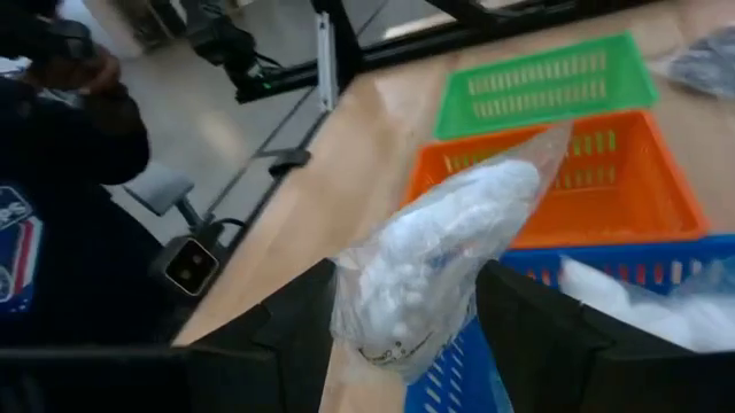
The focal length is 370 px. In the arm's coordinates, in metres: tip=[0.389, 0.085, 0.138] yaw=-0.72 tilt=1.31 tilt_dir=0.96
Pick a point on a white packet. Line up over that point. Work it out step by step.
White packet: at (436, 258)
Spot straight below the gripper: (405, 273)
Offset right in the image ~ 0.011 m
Offset up in the image ~ -0.005 m (as if seen from straight overhead; perspective puts the point's pixel above the landing spot)
Image right, in the arm's axes = (cos(yaw), sin(yaw)) = (cos(-0.72), sin(-0.72)) = (0.752, -0.659)
Image up, in the arm's axes = (-sin(yaw), cos(yaw)) = (0.659, 0.752)
Move = offset right * image right + offset up * image up = 0.011 * (0.752, -0.659) + (-0.005) * (0.659, 0.752) = (0.005, -0.011) m
New position = tip + move = (0.389, 0.085) + (0.005, -0.011) = (0.394, 0.074) m
Distance to move = sqrt(0.005**2 + (-0.011)**2) = 0.012 m
Lined up to begin with (within 0.02 m)? 0.012 < 0.02, so yes
